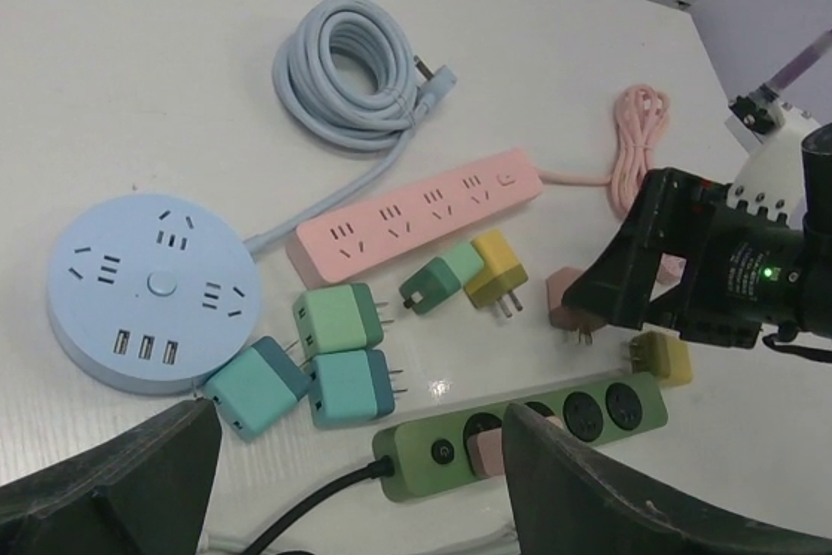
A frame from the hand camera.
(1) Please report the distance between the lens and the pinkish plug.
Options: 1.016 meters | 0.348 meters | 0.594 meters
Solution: 0.348 meters
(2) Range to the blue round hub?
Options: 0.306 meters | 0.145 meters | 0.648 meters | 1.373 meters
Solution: 0.306 meters
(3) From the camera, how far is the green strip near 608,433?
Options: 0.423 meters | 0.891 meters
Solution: 0.423 meters
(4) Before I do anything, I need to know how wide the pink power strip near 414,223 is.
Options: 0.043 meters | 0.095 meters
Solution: 0.043 meters
